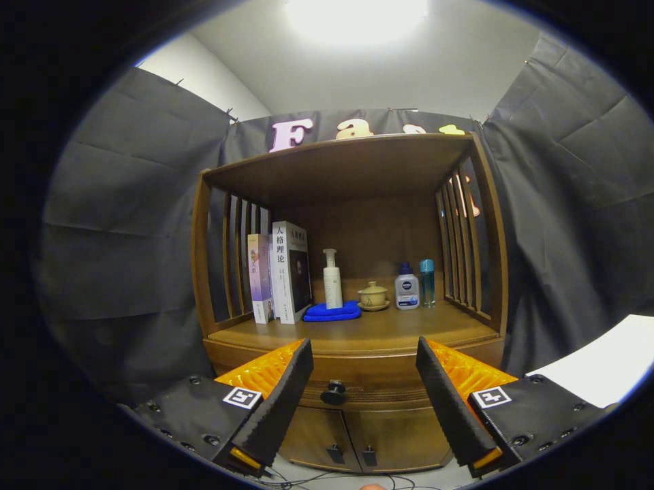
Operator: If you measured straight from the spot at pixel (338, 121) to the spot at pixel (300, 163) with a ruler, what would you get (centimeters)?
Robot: That's roughly 137.2 centimeters.
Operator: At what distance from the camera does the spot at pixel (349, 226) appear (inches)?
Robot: Estimated at 26.7 inches.
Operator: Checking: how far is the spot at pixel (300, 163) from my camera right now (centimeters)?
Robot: Depth: 42.3 centimeters.
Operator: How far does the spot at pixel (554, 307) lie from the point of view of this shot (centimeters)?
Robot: It's roughly 49.9 centimeters from the lens.
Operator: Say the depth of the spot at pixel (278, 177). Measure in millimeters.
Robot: Maybe 484 millimeters.
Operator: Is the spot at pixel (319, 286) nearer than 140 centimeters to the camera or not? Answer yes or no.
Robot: yes
